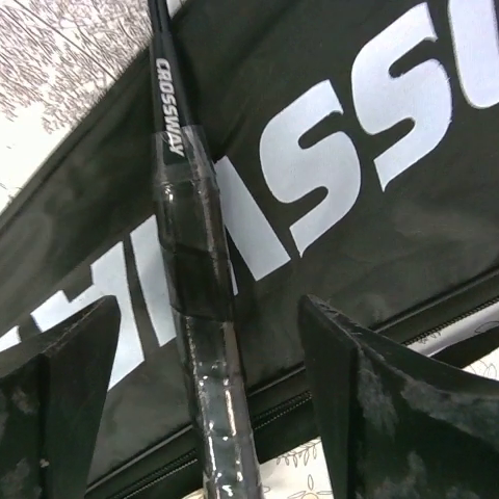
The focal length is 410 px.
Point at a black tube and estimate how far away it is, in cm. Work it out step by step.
Pixel: (190, 228)
Edges: (163, 256), (226, 246)
Span in pixels = √((226 - 163)² + (256 - 246)²) = 64 px
True span ≈ 2.3 cm
Distance from the camera = focal length · true span / span in pixels = 410 · 2.3 / 64 = 14.7 cm
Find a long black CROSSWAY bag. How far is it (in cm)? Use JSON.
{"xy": [370, 127], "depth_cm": 15.3}
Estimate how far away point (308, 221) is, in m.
0.161
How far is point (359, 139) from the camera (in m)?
0.154
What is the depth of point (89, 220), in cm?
16.2
